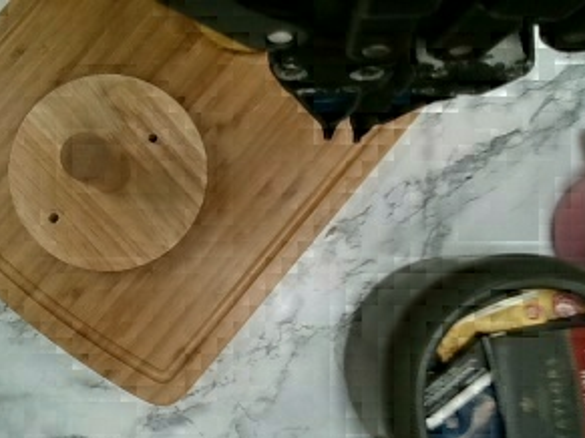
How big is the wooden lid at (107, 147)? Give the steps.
Physical size ≈ 14.1 cm
Edges: (107, 75), (107, 270)
Size in pixels = 270 − 75 = 195 px
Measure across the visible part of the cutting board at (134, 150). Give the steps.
Physical size ≈ 24.9 cm
Edges: (8, 302), (219, 49)
Size in pixels = √((219 − 8)² + (302 − 49)²) = 329 px
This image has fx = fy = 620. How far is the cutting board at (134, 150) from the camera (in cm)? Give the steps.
Depth = focal length × physical size / size in pixels = 620 × 24.9 / 329 = 46.9 cm
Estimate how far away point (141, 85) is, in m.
0.448
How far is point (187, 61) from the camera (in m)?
0.474
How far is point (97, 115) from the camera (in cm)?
44.8
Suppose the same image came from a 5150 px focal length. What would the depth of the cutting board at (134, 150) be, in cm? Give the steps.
Depth = focal length × physical size / size in pixels = 5150 × 24.9 / 329 = 389.8 cm
